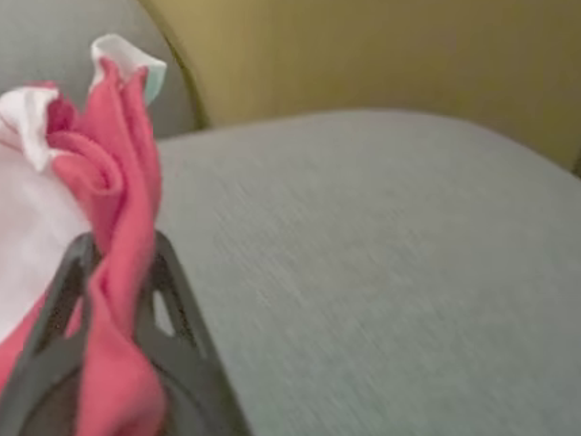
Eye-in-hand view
**Question:** Give an estimate of the distance between the point at 546,427 and the point at 470,95.
(A) 12.7 inches
(B) 19.1 inches
(C) 8.4 inches
(D) 28.8 inches
**Answer:** A

**Question:** How distant is the point at 569,329 from the point at 392,121?
(A) 3.7 inches
(B) 6.0 inches
**Answer:** B

**Question:** What's the camera depth reading for the point at 392,121?
(A) 8.8 inches
(B) 14.7 inches
(C) 5.2 inches
**Answer:** B

**Question:** Checking: how far is the point at 364,94 from my camera right now?
(A) 18.5 inches
(B) 10.9 inches
**Answer:** A

